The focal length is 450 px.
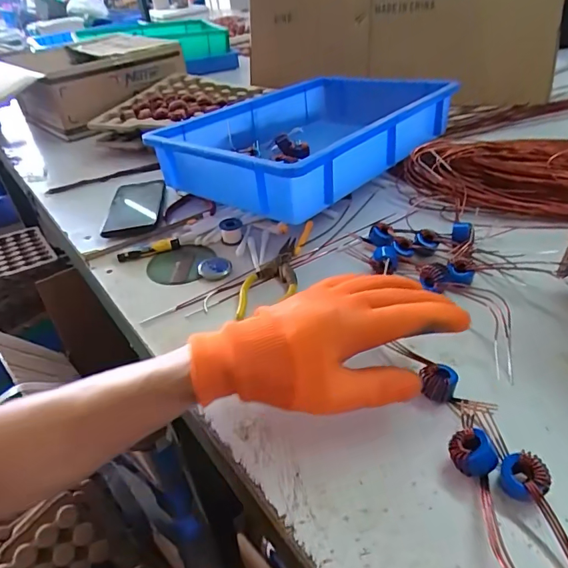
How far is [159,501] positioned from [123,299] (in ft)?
1.691

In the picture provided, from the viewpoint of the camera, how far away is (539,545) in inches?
11.02

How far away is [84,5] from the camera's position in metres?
2.185

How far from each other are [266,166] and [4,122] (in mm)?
932

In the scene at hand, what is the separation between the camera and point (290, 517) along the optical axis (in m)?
0.303

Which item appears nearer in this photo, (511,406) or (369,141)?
(511,406)

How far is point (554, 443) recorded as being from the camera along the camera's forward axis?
334mm

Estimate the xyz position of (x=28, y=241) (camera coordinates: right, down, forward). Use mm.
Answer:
(-654, -110, 1159)

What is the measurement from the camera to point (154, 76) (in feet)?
3.378

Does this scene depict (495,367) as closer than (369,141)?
Yes

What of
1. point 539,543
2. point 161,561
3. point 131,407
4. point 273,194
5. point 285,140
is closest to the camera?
point 539,543

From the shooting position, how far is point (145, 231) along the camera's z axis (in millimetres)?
608

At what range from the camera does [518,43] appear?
849 millimetres

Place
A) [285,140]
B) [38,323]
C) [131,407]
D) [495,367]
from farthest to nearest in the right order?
[38,323]
[285,140]
[495,367]
[131,407]

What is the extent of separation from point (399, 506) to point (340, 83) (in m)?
0.775

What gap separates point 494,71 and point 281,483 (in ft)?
2.934

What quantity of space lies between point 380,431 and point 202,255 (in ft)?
1.039

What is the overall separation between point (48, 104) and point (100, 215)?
33.6 cm

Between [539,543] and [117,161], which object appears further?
[117,161]

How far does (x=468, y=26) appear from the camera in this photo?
925 mm

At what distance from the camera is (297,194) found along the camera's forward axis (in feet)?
1.678

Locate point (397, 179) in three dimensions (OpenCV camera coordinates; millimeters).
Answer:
(166, -153, 665)

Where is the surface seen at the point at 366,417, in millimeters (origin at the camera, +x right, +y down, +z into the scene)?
(67, 108, 367)
